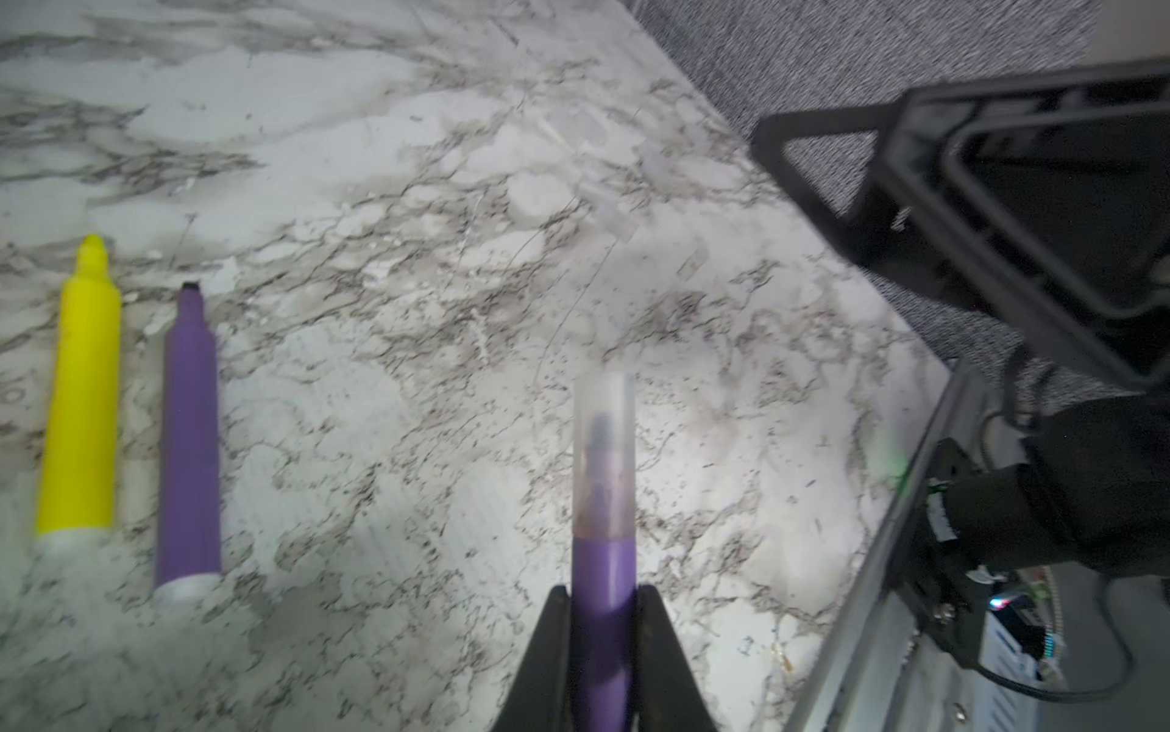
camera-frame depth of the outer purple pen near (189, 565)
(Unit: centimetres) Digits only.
13.0
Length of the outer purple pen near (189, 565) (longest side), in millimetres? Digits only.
117
